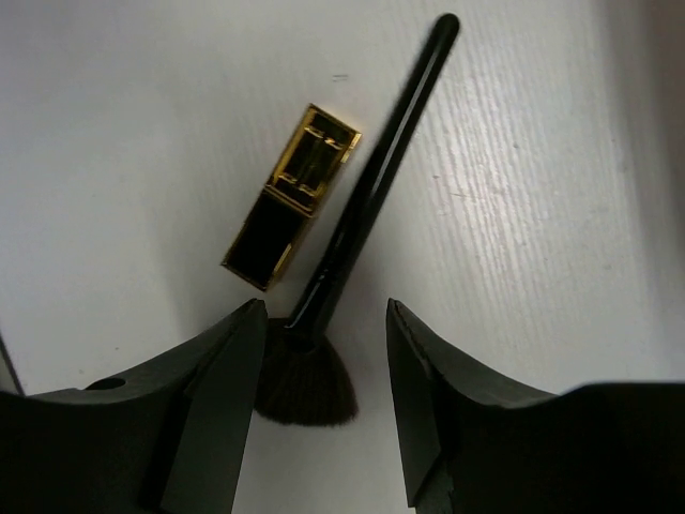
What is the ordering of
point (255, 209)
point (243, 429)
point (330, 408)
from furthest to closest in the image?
point (330, 408) → point (255, 209) → point (243, 429)

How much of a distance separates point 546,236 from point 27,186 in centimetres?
23.8

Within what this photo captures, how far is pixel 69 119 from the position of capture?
0.622ft

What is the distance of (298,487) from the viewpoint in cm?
21.0

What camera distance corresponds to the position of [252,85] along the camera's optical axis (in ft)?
0.584

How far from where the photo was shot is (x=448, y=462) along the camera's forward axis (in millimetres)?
67

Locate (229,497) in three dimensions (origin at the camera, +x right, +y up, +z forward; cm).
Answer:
(-2.9, -5.9, 10.5)

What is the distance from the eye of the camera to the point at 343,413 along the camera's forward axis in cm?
19.9

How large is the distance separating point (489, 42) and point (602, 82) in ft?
0.154

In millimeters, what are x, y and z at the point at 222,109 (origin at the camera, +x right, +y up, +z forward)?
(-52, 67, 181)

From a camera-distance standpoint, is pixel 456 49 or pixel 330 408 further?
pixel 330 408

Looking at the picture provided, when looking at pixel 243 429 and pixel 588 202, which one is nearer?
pixel 243 429

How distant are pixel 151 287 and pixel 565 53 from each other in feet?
0.674

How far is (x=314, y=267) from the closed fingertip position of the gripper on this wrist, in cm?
4.2

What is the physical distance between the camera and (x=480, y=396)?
6.8 centimetres

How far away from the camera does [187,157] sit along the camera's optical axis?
18.7 cm

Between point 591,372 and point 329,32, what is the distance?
0.184 metres

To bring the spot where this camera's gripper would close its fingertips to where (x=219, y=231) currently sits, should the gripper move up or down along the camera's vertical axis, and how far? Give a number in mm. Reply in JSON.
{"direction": "up", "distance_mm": 31}

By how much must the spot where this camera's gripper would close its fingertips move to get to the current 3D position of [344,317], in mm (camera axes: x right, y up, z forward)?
(7, -8, 42)

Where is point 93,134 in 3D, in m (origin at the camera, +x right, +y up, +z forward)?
(-0.114, 0.059, 0.189)

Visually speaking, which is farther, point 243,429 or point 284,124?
point 284,124

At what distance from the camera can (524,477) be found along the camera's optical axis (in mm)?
47

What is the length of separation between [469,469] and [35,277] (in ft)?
0.738

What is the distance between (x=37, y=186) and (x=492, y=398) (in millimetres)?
221

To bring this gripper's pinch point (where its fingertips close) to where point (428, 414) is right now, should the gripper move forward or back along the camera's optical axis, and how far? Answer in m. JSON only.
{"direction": "back", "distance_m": 0.069}

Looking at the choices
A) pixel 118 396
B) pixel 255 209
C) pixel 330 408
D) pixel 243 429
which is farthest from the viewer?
pixel 330 408

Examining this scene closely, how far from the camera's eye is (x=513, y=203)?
175mm
